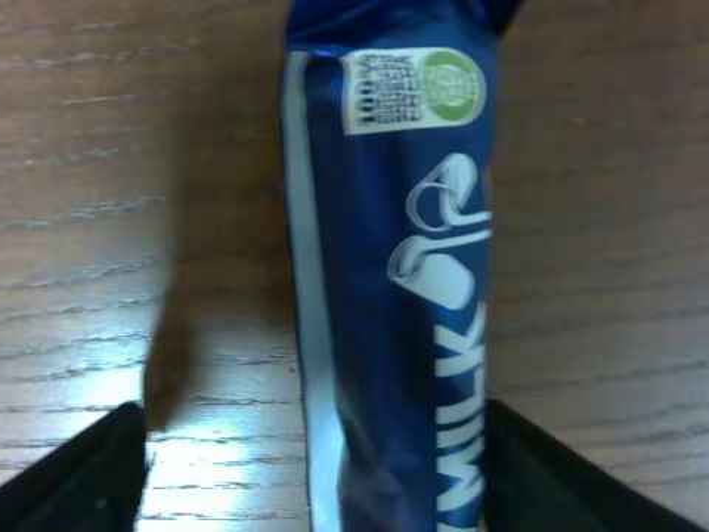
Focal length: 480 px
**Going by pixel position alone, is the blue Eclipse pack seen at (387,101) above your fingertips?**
Yes

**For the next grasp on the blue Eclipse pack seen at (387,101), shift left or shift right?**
Right

